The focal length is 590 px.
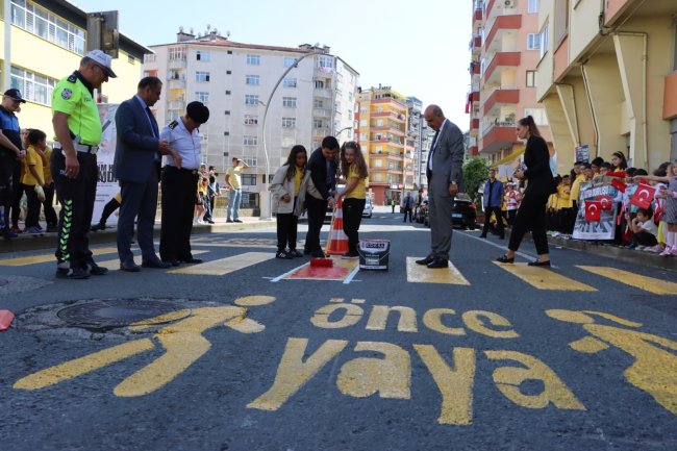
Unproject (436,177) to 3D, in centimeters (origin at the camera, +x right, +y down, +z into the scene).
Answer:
(124, -61, 752)

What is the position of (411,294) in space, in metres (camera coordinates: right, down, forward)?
(0.64, 0.60, 5.19)

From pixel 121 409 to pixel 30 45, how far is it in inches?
1257

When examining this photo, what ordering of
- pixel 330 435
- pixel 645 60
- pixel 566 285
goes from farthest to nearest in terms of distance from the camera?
pixel 645 60 → pixel 566 285 → pixel 330 435

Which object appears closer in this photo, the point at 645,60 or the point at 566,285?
the point at 566,285

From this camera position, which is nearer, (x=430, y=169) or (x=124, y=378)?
(x=124, y=378)

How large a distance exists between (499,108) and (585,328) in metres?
46.3

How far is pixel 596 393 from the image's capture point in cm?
269

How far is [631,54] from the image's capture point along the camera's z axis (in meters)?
15.3

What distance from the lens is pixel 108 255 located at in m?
8.14

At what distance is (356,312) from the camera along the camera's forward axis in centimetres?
426

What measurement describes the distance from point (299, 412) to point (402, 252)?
7594 mm

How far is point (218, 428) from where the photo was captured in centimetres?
220

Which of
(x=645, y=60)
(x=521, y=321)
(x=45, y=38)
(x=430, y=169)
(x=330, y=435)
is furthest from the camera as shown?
(x=45, y=38)

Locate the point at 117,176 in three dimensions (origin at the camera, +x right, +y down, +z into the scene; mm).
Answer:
(-2345, -519, 6301)

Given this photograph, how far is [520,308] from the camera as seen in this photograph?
15.2ft

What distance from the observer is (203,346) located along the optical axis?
327 cm

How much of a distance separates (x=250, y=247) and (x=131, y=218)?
4000mm

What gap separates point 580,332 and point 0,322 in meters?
3.61

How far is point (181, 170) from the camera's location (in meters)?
7.06

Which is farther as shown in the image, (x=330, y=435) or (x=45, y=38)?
(x=45, y=38)

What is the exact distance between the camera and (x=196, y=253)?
28.6 feet

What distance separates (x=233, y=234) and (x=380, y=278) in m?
9.42
